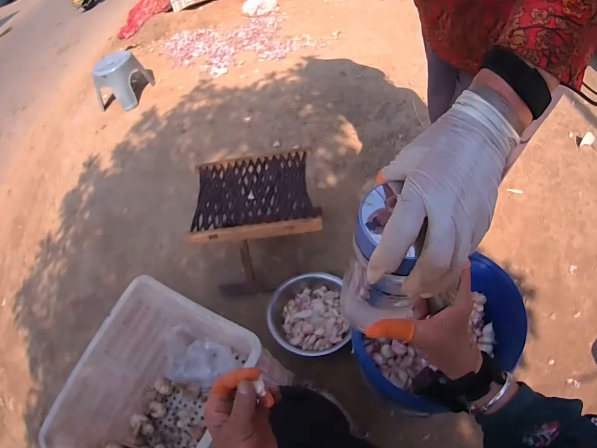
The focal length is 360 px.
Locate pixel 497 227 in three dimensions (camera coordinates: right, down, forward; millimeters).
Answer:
(674, 29, 1108)

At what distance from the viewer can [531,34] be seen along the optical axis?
7.73 inches

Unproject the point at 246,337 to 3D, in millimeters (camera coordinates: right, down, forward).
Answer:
(-100, 215, 657)

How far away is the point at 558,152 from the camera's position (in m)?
1.230

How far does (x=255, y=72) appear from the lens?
6.165 ft

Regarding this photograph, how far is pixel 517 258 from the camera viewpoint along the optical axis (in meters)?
1.001

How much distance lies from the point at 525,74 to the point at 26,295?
1837 mm

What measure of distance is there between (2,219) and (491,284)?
93.33 inches

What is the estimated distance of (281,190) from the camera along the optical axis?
3.001 feet

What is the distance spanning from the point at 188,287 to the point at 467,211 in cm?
104.7

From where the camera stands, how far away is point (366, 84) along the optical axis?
67.18 inches

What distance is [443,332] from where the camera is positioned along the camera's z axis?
30.6 cm

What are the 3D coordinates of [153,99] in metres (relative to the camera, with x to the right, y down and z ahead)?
(-0.870, -0.702, 1.932)

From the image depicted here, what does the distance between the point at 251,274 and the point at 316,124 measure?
2.539ft

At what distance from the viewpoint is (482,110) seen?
0.757 feet

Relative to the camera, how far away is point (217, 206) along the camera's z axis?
0.912m
